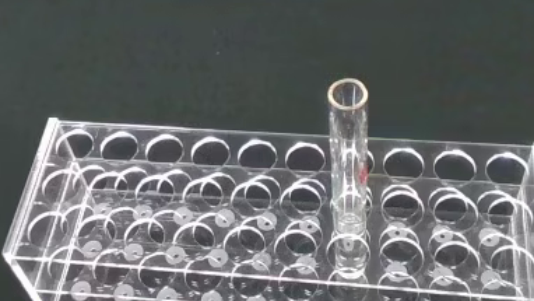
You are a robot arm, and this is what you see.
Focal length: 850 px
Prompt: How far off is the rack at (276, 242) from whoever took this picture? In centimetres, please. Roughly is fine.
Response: About 45cm

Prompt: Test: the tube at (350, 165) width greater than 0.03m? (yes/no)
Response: No

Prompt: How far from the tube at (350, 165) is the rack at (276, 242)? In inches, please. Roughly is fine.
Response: About 4in

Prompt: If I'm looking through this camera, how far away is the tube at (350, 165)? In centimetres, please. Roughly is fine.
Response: About 37cm

